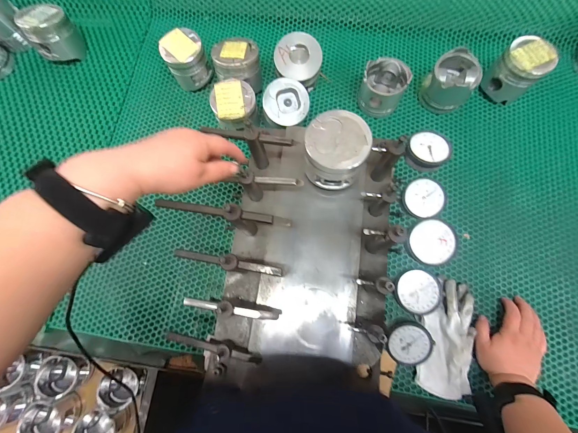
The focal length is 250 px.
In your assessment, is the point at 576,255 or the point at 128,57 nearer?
the point at 576,255

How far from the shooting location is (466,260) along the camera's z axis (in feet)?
1.748

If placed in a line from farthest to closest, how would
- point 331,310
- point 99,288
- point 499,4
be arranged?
point 99,288 → point 499,4 → point 331,310

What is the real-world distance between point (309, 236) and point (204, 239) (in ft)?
0.841

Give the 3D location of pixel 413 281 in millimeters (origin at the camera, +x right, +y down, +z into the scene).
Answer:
(152, 80, 309)

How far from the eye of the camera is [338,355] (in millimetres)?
358

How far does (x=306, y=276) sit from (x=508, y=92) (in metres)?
0.643

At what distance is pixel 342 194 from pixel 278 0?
1.924 ft

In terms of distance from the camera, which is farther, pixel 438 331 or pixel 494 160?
pixel 494 160

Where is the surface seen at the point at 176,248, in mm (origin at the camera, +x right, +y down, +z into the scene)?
(-241, 68, 540)

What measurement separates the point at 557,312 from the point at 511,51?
554 millimetres

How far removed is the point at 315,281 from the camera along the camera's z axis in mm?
388

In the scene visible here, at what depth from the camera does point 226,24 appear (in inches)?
27.82

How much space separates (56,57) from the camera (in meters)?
0.650

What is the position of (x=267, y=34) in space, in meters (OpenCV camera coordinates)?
(-0.062, -0.521, 0.718)

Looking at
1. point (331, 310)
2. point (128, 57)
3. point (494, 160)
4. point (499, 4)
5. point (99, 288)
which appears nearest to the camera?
point (331, 310)

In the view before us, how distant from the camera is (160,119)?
62.7 centimetres

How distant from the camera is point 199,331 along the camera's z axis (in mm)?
496

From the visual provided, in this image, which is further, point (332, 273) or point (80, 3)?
point (80, 3)

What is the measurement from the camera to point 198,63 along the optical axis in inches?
22.69

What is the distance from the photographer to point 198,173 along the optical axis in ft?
0.872

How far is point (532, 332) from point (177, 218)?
735 millimetres

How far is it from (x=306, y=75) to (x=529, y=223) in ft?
1.962
